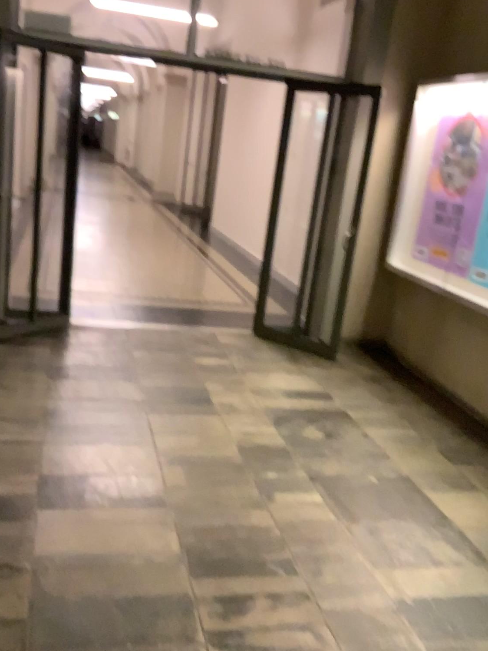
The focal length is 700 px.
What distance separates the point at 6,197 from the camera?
482 centimetres

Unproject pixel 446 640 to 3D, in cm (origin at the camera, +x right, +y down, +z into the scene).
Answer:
(72, 112, 248)

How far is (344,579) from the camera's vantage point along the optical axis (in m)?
2.77

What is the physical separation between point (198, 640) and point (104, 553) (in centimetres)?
59

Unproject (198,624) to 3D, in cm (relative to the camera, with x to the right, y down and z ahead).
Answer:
(-16, 103, 239)

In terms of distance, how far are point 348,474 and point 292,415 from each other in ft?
2.58

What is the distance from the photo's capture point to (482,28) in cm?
488

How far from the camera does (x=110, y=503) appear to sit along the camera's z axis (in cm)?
309

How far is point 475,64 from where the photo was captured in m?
4.89

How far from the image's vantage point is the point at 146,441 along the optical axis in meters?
3.76

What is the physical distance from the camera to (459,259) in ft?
16.2

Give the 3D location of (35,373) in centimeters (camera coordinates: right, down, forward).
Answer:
(-135, 31, 451)

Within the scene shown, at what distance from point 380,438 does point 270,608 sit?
1.89 meters

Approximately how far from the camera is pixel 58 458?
3.44 meters

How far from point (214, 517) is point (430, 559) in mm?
941

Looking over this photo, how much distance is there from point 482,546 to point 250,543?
3.50 feet

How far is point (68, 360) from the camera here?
4822 mm
